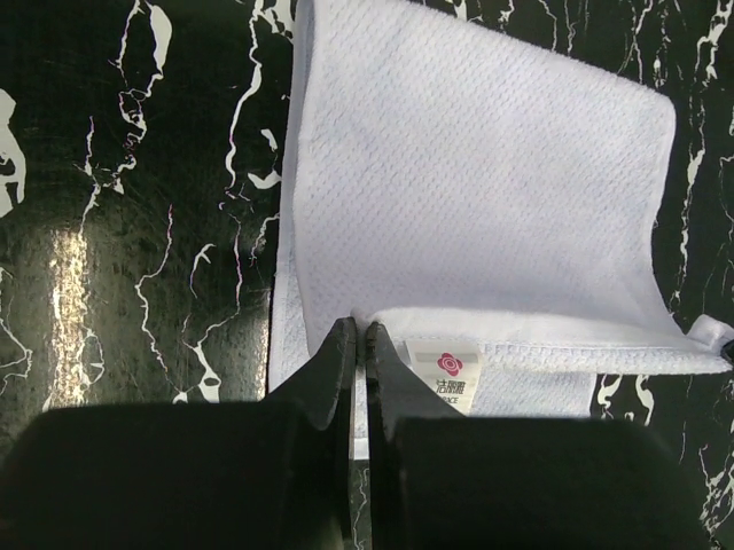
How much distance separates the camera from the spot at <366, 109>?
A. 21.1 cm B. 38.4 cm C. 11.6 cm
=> A
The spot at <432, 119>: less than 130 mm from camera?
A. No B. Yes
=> A
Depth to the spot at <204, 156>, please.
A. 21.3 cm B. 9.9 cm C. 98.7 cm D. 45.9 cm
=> A
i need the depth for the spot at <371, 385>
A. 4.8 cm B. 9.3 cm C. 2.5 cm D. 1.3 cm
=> B
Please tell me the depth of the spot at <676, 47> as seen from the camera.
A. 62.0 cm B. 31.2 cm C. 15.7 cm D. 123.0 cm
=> B
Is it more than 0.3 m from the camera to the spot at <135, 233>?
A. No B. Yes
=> A
